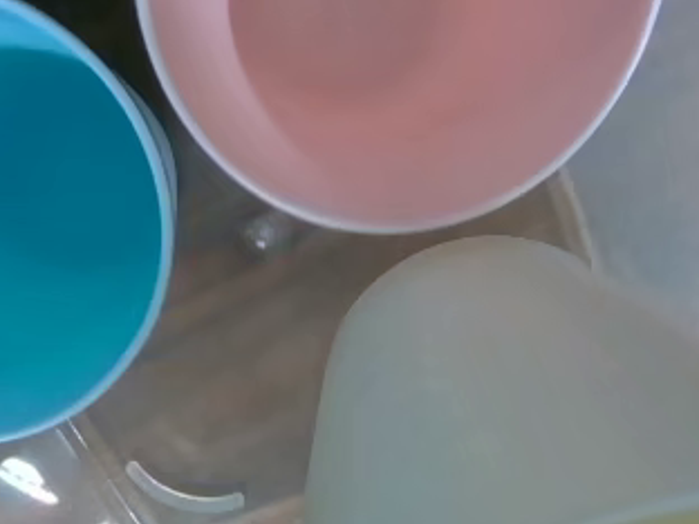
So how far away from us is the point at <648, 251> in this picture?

21.5 cm

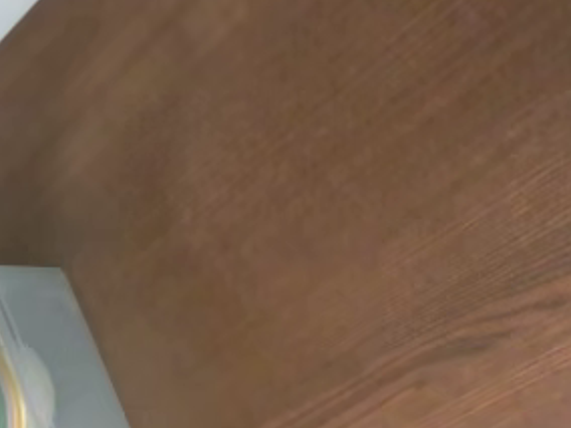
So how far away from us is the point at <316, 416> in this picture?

43.4 cm

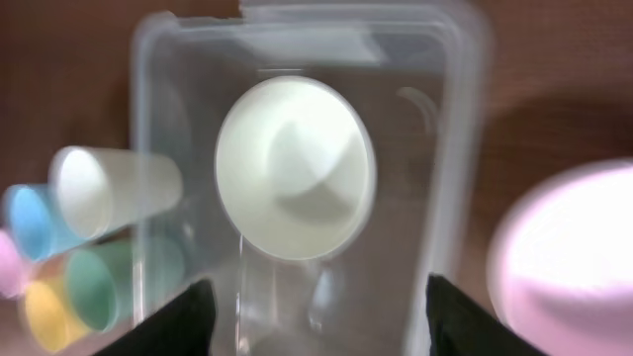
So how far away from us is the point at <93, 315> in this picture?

29.0 cm

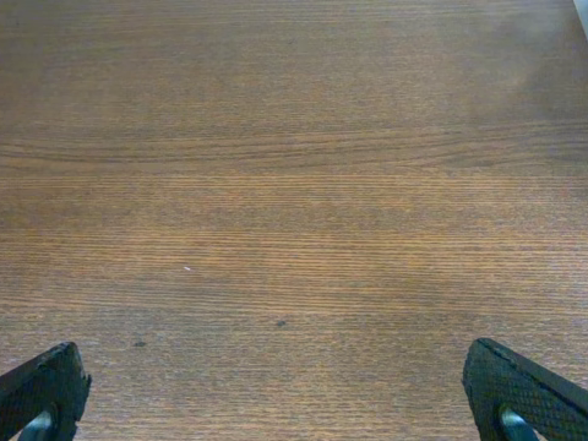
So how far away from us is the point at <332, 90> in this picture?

30.8 cm

